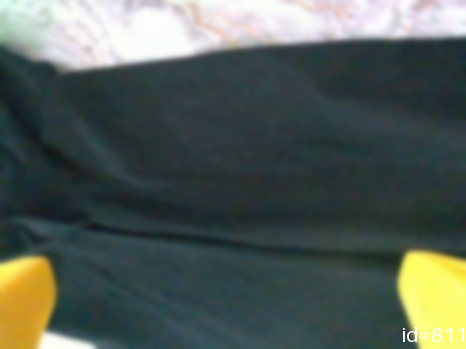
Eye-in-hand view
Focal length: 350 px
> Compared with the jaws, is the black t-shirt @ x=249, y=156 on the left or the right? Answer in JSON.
{"result": "right"}
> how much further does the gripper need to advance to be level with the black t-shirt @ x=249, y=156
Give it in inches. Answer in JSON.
{"result_in": 5.4}
